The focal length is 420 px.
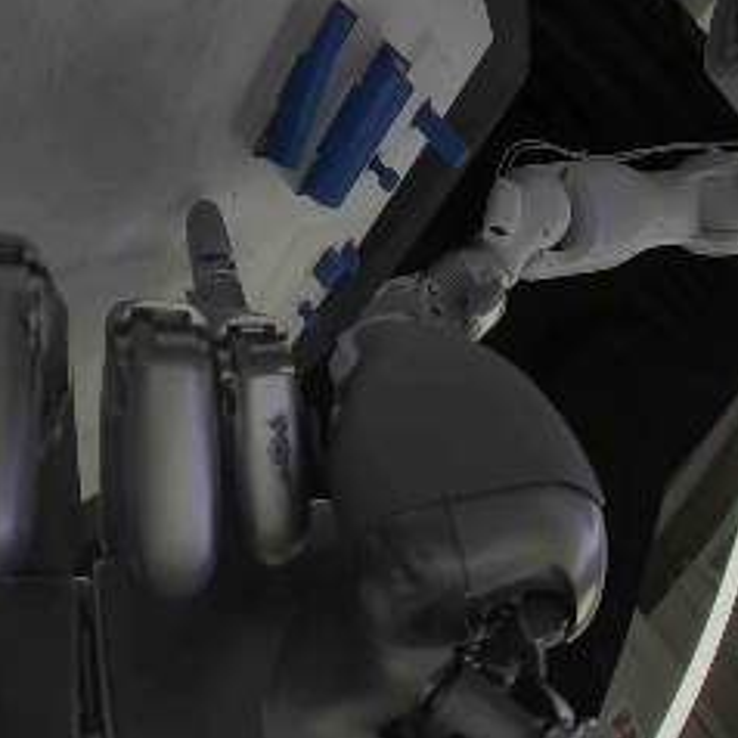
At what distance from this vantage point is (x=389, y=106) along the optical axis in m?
0.17

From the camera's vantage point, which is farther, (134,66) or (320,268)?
(320,268)

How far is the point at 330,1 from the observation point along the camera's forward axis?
136 millimetres

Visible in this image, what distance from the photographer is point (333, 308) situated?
1.700ft

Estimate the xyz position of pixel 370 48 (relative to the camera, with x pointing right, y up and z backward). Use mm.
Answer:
(4, 122, -177)

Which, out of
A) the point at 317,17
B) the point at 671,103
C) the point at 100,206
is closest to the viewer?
the point at 100,206

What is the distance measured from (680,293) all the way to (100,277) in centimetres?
155.7

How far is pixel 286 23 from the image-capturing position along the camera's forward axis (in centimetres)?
12.7

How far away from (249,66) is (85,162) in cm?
6.5

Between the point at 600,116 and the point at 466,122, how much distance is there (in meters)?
1.00

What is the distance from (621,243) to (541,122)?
2.856 feet

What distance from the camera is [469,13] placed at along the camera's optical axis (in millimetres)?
253

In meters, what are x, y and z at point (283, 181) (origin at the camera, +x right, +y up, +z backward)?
(-0.044, 0.078, -0.205)

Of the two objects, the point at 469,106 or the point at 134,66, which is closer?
the point at 134,66

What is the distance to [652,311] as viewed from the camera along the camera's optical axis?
122.5 centimetres

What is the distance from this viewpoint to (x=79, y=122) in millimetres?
88

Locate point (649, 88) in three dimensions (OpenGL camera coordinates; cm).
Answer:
(90.9, 63.9, -103.6)

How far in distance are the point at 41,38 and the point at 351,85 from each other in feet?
0.41

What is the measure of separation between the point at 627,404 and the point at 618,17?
970 mm

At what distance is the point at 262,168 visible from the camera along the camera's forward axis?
0.18 metres

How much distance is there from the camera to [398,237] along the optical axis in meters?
0.57

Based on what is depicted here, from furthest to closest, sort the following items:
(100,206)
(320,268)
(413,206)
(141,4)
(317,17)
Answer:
(413,206)
(320,268)
(317,17)
(100,206)
(141,4)

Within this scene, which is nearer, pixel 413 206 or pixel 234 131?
pixel 234 131
